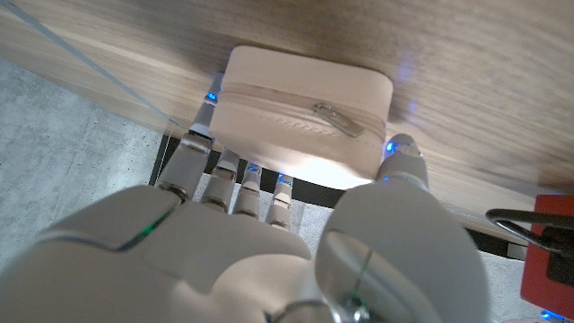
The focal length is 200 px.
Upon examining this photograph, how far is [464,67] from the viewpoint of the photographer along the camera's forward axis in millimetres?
72

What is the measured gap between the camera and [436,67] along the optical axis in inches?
2.97

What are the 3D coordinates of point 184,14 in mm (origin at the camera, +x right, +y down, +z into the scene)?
(-43, -61, 87)

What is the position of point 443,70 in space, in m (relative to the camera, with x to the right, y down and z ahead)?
(0.061, -0.034, 0.076)

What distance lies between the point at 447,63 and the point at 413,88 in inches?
0.67

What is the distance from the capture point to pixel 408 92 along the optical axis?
93mm

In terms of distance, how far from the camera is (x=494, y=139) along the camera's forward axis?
0.109 m

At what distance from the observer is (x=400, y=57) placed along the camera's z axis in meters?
0.076

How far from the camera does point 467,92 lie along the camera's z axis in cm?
8.2

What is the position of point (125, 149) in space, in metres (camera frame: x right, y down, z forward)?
(-0.481, -0.048, 0.605)

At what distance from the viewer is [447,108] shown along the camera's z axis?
9.5 cm

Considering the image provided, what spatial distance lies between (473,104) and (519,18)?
1.62 inches

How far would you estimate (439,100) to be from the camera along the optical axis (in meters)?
0.092

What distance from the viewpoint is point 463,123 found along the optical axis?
0.339 ft
